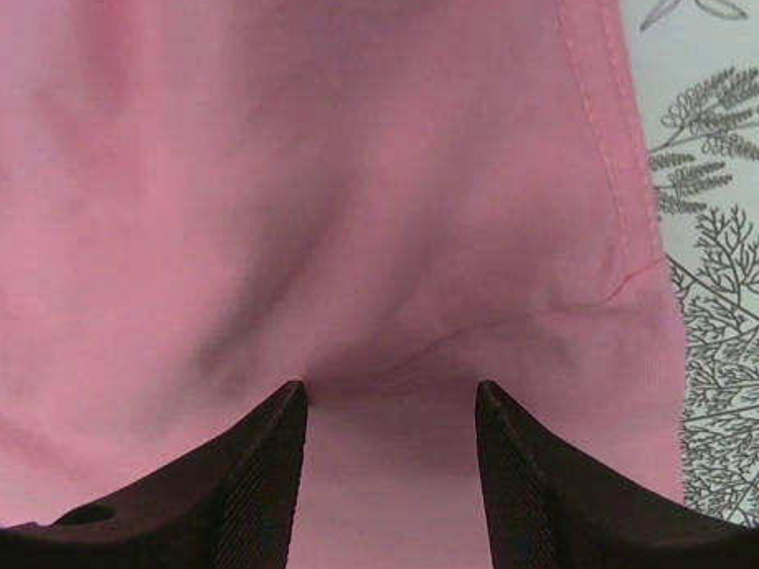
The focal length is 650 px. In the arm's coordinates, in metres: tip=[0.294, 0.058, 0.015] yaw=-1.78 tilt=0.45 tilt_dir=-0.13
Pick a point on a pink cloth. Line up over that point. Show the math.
Pink cloth: at (198, 159)
Where the gripper would land: (389, 391)
Offset right in the image: about -0.038 m
Offset up in the image: about 0.054 m
Image right, in the arm's axes = (cos(yaw), sin(yaw)) = (cos(-1.78), sin(-1.78)) = (-0.208, -0.978)
Image up, in the arm's axes = (-sin(yaw), cos(yaw)) = (0.978, -0.208)
Move = offset right * image right + offset up * image up = -0.038 * (-0.208, -0.978) + 0.054 * (0.978, -0.208) = (0.061, 0.026) m
New position = tip + move = (0.294, 0.058) + (0.061, 0.026) = (0.355, 0.084) m
Distance to move = sqrt(0.061^2 + 0.026^2) = 0.066 m
Lined up to begin with (within 0.02 m)? 0.066 >= 0.02, so no
